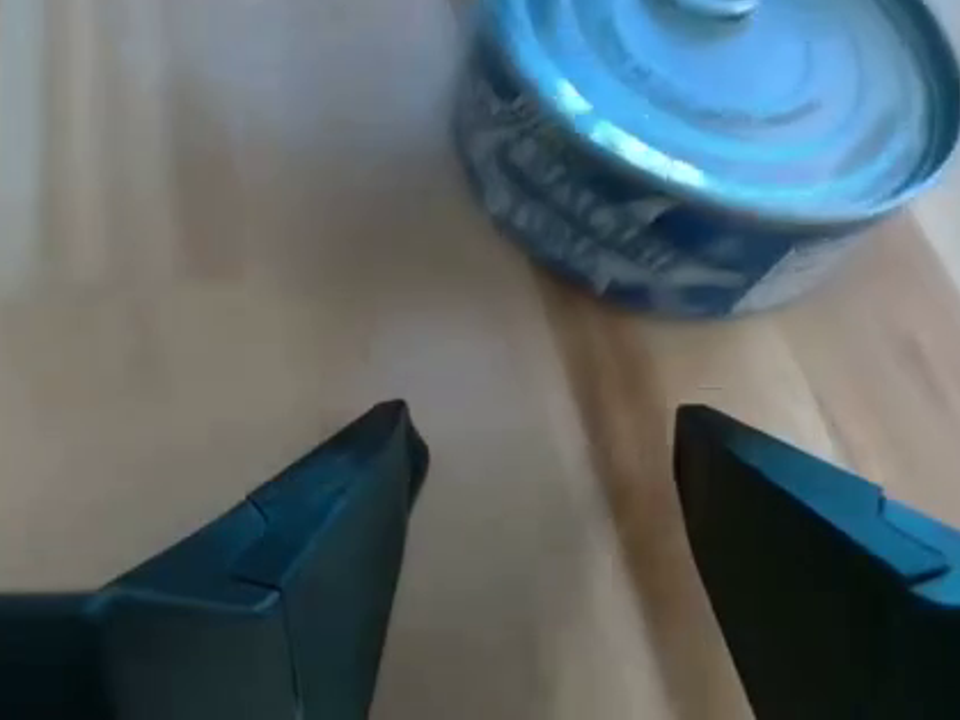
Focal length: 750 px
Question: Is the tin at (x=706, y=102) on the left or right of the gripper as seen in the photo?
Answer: Right

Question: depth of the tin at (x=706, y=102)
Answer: 11.6 centimetres

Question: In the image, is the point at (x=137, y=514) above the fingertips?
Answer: No

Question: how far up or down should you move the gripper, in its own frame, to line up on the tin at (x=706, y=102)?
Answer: 4.5 centimetres up

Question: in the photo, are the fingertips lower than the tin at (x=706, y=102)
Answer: Yes

